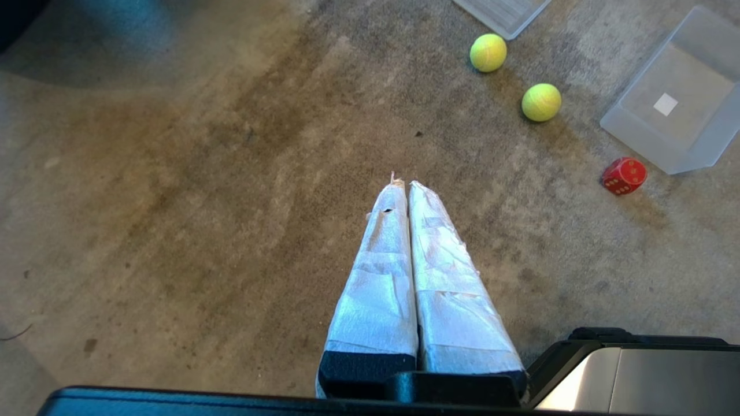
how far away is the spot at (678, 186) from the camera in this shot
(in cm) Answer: About 67.5 centimetres.
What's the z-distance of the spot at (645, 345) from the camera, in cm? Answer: About 37.9 centimetres.
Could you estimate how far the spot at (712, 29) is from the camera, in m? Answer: About 0.683 metres.
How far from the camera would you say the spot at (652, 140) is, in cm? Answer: About 66.1 centimetres.
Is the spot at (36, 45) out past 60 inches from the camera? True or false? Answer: False.
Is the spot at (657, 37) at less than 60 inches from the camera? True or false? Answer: True.
